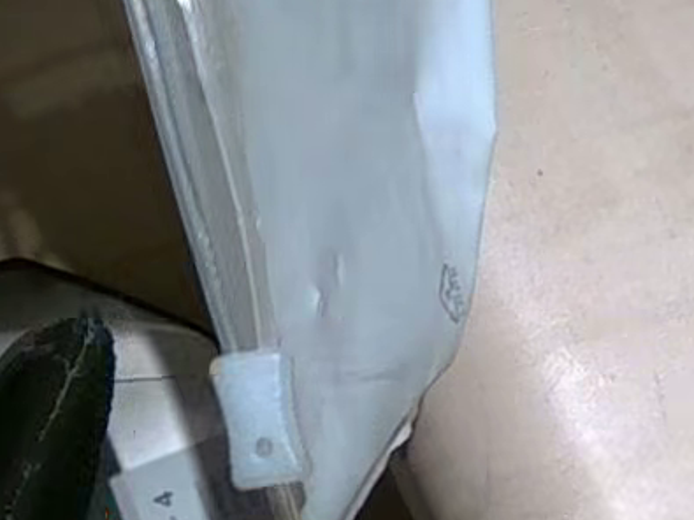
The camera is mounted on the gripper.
Question: How far away from the viewer does point column 74, row 86 sit? Use a full sentence.
Answer: From the lens, point column 74, row 86 is about 1129 mm away.

Question: How far is point column 534, row 250 away from point column 171, row 355? Use a full sentence.
Answer: A straight line from point column 534, row 250 to point column 171, row 355 would be 546 mm long.

Question: How far into the scene is point column 638, row 151, counting from the camera? Use a full sentence.
Answer: Looking through the camera, point column 638, row 151 is about 259 mm away.

